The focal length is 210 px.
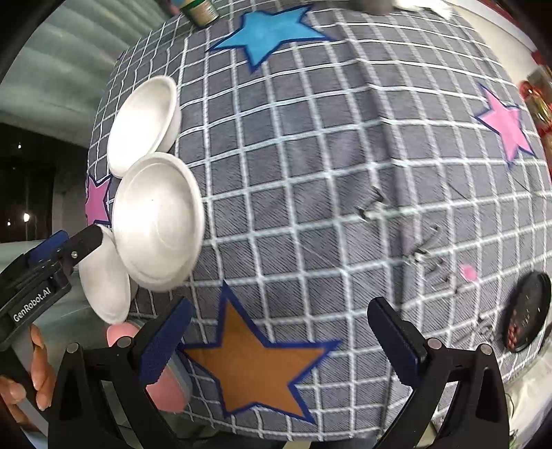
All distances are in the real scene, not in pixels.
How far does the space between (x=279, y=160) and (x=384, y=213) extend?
0.105 m

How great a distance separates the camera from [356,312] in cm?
17.2

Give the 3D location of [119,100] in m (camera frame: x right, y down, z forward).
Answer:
(-0.306, -0.256, 0.260)

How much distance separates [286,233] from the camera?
18.5 cm

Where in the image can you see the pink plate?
(165,390)

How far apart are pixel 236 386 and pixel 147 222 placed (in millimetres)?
215

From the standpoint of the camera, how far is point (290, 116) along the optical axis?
0.606 ft

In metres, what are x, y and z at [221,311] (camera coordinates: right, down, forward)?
(-0.057, 0.079, 0.199)

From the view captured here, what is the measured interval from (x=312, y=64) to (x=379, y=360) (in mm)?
325

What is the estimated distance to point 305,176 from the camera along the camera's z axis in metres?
0.181

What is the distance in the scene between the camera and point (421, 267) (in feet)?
0.518

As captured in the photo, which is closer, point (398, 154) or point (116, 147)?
point (398, 154)

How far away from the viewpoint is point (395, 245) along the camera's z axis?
16.3 cm

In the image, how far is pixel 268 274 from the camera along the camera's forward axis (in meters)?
0.188

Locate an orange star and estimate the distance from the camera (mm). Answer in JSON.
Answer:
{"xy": [255, 366], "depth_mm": 188}

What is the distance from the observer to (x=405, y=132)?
158 millimetres

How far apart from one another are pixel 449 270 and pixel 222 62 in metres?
0.362
